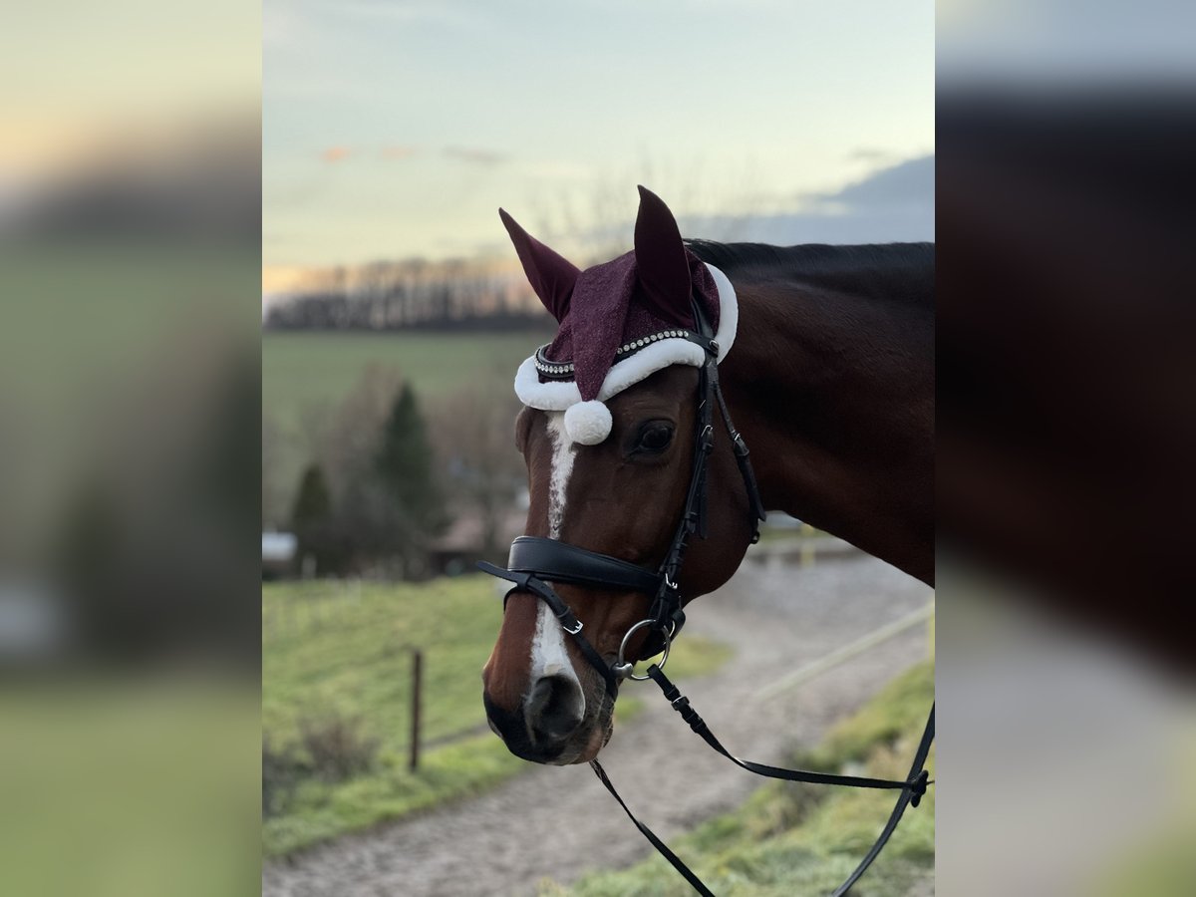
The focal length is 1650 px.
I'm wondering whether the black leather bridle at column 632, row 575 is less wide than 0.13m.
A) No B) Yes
A) No
